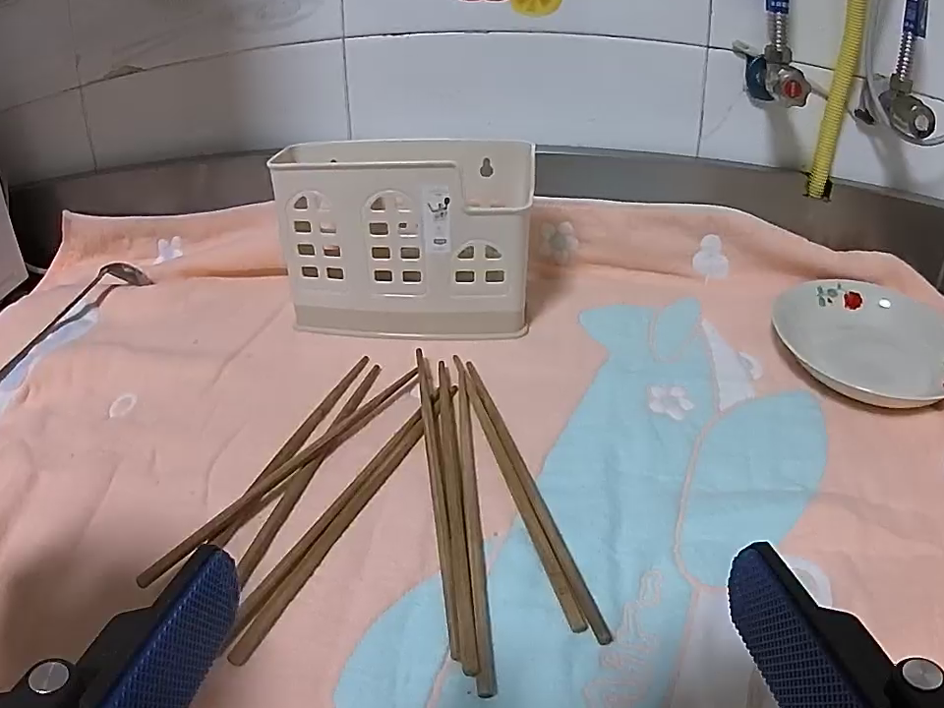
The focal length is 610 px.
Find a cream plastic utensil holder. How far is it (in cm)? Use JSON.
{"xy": [400, 236], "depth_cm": 42.5}
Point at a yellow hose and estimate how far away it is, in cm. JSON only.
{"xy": [854, 54], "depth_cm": 40.4}
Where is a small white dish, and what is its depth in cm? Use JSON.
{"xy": [881, 347], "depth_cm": 43.7}
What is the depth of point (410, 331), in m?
0.47
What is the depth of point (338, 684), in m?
0.24
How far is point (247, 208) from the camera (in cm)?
55.9
